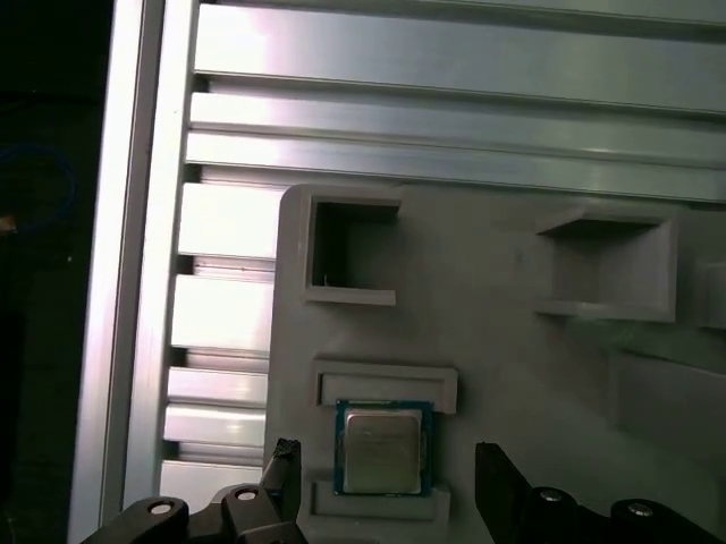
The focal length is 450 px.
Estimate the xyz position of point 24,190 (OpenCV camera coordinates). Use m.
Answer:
(-0.798, -0.204, 1.043)

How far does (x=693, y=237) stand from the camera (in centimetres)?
18.9

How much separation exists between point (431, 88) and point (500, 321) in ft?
0.344

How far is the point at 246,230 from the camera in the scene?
193 millimetres

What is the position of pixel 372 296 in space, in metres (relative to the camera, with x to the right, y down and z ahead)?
(0.003, 0.006, 0.147)

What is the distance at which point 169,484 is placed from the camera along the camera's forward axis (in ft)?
0.623

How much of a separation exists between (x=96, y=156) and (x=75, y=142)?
0.063 metres

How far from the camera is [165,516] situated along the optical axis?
0.302 feet

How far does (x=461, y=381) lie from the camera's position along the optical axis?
0.608 feet

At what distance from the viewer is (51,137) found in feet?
3.435

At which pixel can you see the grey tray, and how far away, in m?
[511,374], 0.186 m

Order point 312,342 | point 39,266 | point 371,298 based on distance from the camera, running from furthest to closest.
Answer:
point 39,266 > point 312,342 > point 371,298

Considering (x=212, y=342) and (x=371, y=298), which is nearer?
(x=371, y=298)

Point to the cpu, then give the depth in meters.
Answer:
(383,450), 0.171 meters

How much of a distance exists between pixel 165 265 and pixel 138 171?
0.043 meters

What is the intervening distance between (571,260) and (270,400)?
138mm

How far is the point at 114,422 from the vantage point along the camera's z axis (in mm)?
192

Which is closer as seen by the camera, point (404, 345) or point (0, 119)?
point (404, 345)

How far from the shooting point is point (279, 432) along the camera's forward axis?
0.606 feet
